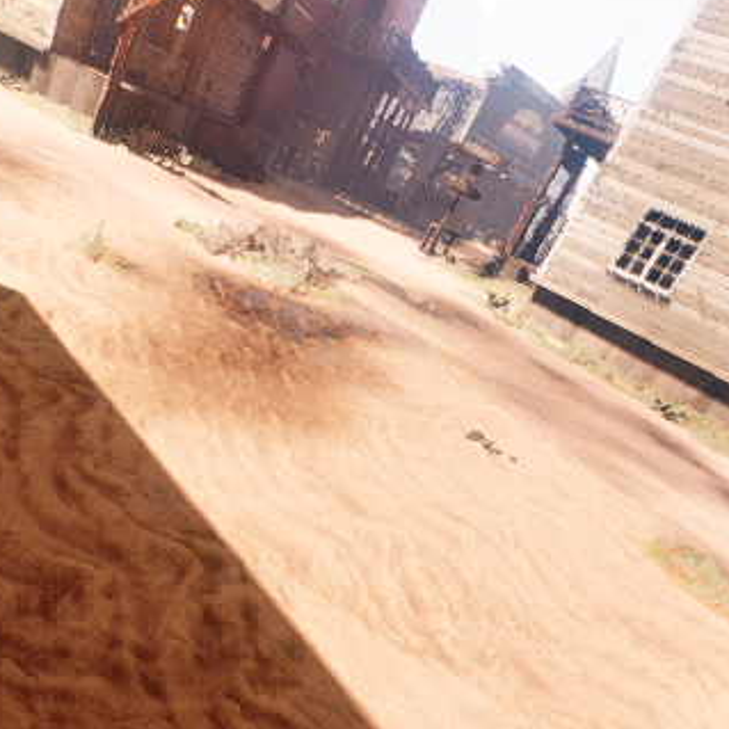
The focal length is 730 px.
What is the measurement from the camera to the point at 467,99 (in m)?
43.5

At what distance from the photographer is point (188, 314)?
6377 millimetres

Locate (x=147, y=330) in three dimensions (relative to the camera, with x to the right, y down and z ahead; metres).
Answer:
(-1.69, -0.25, 5.49)

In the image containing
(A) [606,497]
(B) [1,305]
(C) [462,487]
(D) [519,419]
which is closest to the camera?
(B) [1,305]

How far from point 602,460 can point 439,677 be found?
569 centimetres

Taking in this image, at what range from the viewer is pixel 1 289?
4.85m

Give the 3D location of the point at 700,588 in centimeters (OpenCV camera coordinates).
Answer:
(244, 169, 573)

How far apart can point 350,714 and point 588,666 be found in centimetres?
179

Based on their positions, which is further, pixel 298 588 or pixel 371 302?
pixel 371 302

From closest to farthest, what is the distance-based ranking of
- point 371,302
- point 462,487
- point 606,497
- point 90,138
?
1. point 462,487
2. point 606,497
3. point 371,302
4. point 90,138

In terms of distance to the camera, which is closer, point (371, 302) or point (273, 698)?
point (273, 698)

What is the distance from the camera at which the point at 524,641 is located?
3935 millimetres

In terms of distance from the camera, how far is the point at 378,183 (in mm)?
34019

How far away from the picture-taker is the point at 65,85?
49.4 ft

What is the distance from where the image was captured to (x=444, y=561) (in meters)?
4.36

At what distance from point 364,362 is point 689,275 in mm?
11344

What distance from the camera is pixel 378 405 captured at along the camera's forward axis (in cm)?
648

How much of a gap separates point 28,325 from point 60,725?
304 cm

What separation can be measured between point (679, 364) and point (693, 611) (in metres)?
12.2

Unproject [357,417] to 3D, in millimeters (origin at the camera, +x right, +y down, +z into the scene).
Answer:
(-88, 448, 5971)

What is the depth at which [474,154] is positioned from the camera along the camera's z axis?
2155 centimetres

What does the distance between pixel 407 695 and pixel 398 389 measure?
4.41m
